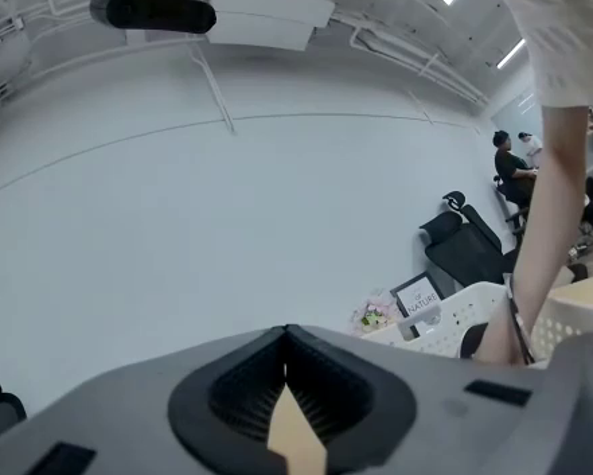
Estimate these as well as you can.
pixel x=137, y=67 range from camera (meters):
0.99
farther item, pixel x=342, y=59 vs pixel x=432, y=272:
pixel x=342, y=59
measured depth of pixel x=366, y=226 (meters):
1.17
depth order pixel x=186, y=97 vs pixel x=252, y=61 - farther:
pixel x=252, y=61
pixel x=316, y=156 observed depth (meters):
1.23
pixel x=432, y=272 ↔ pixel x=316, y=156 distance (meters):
1.07
